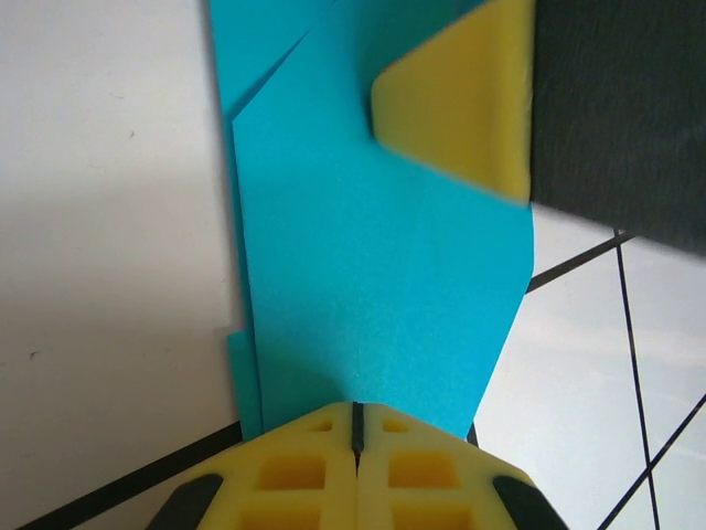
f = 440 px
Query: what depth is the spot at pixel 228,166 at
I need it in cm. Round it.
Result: 8
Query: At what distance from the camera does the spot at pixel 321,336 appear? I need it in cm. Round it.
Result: 9
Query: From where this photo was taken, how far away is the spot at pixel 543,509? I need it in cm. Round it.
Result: 6
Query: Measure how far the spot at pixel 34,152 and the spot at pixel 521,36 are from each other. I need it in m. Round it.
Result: 0.08
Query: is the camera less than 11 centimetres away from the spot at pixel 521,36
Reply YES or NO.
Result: YES
